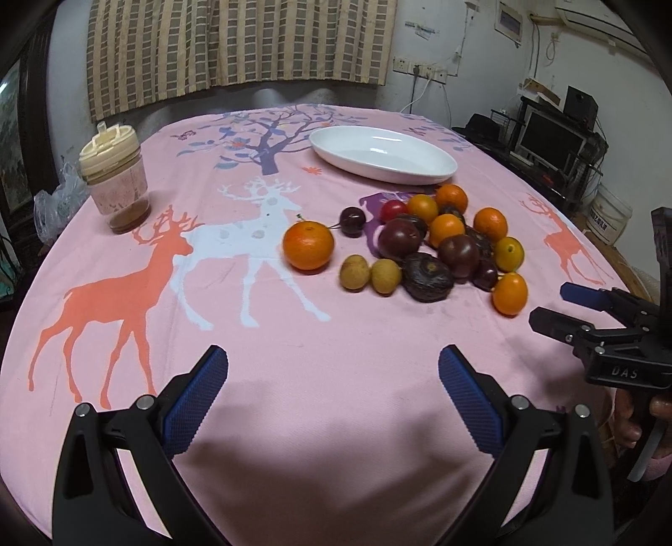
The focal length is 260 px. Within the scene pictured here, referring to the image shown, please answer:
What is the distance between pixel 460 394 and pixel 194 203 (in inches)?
12.78

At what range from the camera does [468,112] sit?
3.893 feet

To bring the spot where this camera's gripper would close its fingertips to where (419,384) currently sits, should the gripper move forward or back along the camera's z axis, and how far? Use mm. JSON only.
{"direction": "forward", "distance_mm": 20}

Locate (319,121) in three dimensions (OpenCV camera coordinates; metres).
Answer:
(-0.033, -0.387, 0.564)

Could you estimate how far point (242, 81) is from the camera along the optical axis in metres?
0.781

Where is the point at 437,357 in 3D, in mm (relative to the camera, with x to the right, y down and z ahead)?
(74, 57, 165)

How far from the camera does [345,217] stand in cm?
25.0

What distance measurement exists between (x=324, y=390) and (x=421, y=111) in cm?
150.3

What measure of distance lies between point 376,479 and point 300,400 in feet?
0.214

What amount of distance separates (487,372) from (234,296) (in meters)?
0.201

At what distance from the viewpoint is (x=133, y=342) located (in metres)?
0.149

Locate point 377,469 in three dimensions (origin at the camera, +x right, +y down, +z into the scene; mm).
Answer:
(25, 106, 111)

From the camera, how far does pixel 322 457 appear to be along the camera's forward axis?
11.6 cm

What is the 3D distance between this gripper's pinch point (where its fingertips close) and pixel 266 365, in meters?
0.054

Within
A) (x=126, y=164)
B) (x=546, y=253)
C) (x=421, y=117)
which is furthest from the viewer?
(x=421, y=117)

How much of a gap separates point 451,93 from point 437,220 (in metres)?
1.449

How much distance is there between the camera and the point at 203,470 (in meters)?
0.101

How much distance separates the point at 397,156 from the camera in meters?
0.443

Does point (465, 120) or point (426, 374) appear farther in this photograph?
point (465, 120)

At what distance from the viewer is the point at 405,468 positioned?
0.363ft

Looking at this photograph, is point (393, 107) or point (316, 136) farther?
point (393, 107)

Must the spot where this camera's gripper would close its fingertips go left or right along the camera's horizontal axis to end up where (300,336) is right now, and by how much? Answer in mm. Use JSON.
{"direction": "left", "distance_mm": 22}

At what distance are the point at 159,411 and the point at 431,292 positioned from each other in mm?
188

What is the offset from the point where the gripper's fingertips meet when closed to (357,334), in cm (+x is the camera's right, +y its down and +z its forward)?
(1.7, 0.6, 4.6)

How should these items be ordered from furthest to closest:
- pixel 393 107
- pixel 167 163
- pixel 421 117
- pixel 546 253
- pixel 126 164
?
1. pixel 393 107
2. pixel 421 117
3. pixel 167 163
4. pixel 546 253
5. pixel 126 164

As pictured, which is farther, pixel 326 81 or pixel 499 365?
pixel 326 81

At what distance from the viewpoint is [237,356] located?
0.516ft
